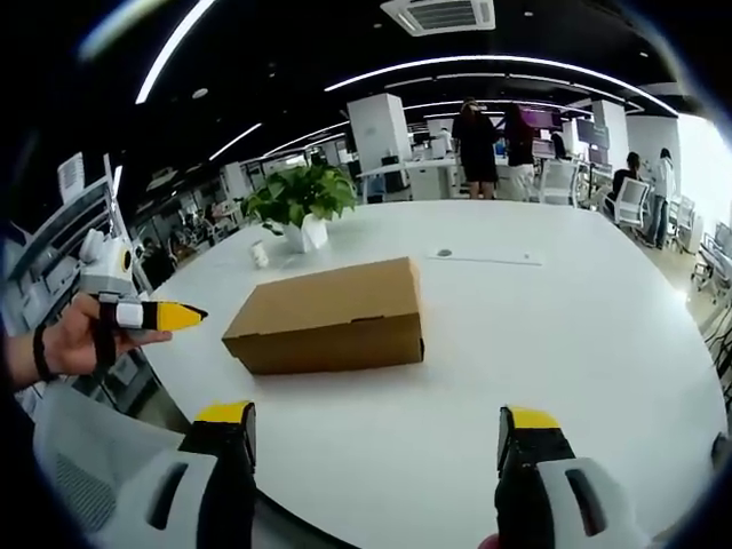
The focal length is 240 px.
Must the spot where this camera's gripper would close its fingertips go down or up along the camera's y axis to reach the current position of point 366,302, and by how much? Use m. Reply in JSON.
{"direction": "up", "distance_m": 0.045}

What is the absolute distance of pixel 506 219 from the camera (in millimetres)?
728

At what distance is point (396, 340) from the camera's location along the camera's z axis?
302mm

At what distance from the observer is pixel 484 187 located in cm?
243.1

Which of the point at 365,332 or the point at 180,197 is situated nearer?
the point at 365,332

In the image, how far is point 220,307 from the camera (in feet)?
1.991

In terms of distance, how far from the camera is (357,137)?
484.4cm

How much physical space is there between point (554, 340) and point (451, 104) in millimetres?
6999

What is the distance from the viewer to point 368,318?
11.21 inches

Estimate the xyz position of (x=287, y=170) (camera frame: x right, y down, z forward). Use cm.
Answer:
(-25.2, -35.5, 59.8)

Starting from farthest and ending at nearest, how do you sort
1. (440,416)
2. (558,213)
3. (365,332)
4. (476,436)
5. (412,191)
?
1. (412,191)
2. (558,213)
3. (365,332)
4. (440,416)
5. (476,436)

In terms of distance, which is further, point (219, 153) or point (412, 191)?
point (219, 153)

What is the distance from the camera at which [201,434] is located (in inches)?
2.51

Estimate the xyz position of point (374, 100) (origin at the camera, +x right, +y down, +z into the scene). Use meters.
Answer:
(-0.017, -4.434, 4.200)

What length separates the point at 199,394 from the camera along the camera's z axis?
335 millimetres

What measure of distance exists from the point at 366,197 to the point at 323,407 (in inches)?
174.66

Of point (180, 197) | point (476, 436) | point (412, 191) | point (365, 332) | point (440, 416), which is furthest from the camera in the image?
point (180, 197)

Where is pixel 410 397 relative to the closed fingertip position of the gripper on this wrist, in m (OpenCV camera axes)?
(0.032, 0.074, 0.154)

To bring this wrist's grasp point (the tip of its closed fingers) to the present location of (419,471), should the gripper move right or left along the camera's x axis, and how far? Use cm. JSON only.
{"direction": "right", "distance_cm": 3.4}

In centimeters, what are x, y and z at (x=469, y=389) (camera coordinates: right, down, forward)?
(11.8, 11.9, 27.0)

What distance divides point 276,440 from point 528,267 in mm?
574

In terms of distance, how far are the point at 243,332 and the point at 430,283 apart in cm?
36.2

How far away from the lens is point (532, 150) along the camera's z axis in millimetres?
1981

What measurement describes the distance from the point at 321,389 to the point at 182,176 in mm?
6942

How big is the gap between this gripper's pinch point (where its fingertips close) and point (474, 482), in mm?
164

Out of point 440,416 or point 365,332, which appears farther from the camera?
point 365,332

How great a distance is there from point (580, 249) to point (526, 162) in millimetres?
2393
